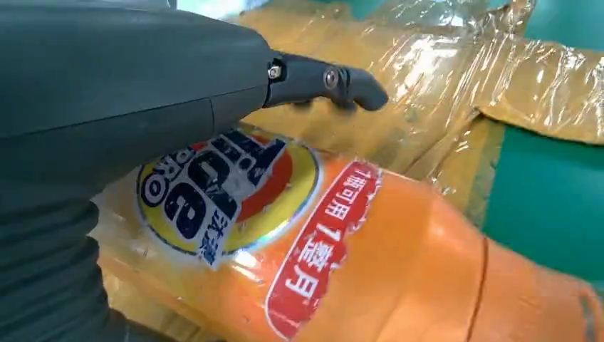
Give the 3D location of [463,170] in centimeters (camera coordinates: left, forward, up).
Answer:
(-8.8, 17.0, 0.1)

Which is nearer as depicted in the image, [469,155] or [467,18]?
[469,155]

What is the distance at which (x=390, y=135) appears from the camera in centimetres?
18.9

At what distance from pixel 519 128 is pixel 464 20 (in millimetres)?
128

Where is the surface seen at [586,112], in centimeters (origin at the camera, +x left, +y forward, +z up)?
(-16.7, 18.0, 3.6)

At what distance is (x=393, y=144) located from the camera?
0.184 m

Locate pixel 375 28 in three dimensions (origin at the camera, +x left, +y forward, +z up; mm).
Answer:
(-61, 273, 129)

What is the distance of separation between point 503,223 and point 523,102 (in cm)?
9.1

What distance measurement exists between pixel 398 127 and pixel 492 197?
0.066 m

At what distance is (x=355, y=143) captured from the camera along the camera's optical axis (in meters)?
0.190

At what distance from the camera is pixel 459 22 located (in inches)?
10.20

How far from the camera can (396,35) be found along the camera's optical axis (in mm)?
260

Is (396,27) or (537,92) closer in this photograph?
(537,92)

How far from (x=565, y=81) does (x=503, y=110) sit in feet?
0.164

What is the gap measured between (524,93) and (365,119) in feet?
0.341

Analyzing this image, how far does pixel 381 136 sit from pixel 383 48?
0.339ft

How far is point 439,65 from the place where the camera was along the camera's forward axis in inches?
8.83

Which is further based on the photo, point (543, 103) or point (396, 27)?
point (396, 27)

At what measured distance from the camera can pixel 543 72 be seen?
0.203 m

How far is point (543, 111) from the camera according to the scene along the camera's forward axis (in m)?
0.185

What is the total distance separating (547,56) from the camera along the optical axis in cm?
21.1
